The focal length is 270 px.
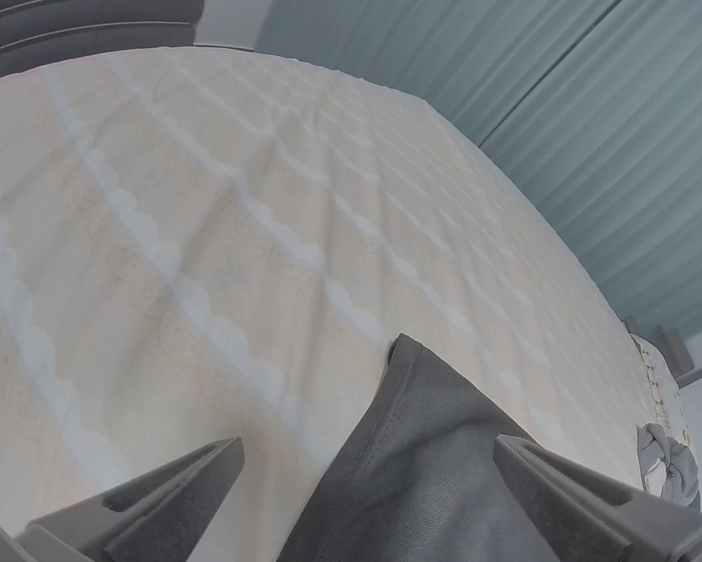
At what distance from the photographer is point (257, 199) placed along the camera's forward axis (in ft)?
0.631

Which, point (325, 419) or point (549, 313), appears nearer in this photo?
point (325, 419)

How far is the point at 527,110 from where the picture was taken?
1.023 m

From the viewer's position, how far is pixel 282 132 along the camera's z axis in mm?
269

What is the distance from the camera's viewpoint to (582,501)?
0.037 m

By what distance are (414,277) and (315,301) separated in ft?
0.329

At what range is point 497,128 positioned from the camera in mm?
1135

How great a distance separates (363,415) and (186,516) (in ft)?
0.329

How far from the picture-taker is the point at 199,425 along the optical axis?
0.319 ft

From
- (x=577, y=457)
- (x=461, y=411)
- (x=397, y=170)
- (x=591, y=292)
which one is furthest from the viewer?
(x=591, y=292)

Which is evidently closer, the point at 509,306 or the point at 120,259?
the point at 120,259

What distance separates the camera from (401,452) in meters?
0.124

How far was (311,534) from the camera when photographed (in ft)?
0.274

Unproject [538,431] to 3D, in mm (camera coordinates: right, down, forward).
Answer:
(176, 138, 197)

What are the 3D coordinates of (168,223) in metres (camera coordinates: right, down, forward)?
(-0.107, -0.035, 0.144)

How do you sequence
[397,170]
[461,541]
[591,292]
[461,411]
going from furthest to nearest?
[591,292] > [397,170] > [461,411] > [461,541]

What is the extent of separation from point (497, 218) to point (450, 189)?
0.130 metres

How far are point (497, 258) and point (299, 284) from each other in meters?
0.306

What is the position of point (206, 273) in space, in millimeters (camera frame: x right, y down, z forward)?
(-79, -5, 140)

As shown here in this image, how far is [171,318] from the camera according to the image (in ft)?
0.383

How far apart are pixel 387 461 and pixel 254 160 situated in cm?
23.8

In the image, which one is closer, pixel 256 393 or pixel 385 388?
pixel 256 393

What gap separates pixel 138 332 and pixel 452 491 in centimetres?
18.3
